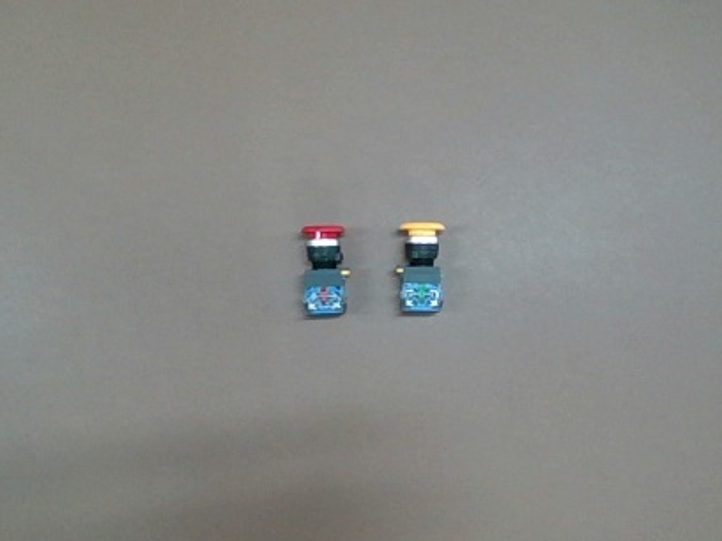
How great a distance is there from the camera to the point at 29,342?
2.067 ft

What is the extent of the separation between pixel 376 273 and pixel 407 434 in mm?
146

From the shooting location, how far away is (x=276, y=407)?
61.2cm

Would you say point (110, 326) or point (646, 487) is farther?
point (110, 326)

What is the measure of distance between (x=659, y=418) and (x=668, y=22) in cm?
35.2

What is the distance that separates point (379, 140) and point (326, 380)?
220mm

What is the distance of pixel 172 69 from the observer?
2.083ft

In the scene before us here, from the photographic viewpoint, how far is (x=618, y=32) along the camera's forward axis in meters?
0.609

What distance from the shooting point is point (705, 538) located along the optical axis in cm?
57.9

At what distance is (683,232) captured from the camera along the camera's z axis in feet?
1.955

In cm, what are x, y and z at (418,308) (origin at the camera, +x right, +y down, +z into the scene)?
(4.9, 3.3, 58.5)

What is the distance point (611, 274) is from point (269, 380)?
0.318 metres

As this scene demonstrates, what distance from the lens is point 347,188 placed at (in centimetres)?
61.9

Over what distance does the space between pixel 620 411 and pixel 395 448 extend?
0.665 feet

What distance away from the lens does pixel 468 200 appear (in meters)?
0.611

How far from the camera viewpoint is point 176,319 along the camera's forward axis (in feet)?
2.042

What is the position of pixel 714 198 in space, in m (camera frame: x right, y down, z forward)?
(0.313, -0.064, 0.595)

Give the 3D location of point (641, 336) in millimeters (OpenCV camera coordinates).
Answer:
(249, 59, 593)

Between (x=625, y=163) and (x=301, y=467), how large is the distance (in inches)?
15.58
